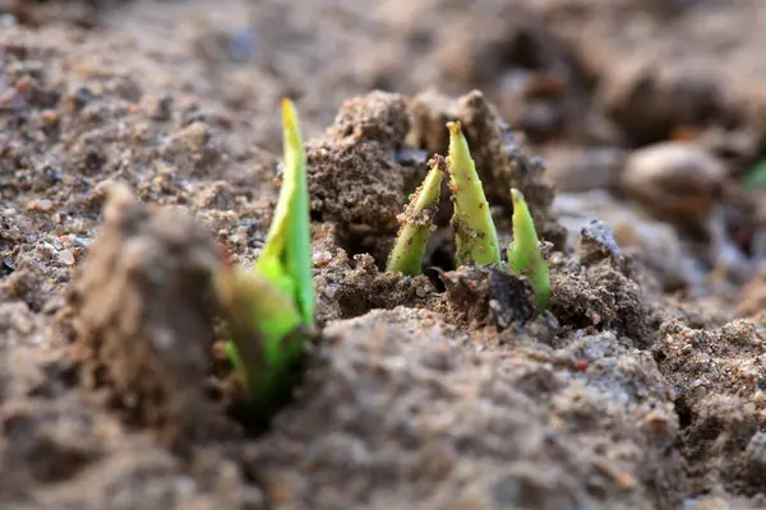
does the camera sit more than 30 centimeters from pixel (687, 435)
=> no
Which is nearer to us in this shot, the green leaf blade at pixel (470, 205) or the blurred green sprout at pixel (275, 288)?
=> the blurred green sprout
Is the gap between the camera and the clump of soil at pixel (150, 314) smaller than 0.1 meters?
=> no
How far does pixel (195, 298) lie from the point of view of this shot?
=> ~14.8 centimeters
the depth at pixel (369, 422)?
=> ~15.1 centimeters
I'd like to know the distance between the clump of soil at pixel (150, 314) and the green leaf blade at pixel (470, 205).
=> ~5.5 centimeters
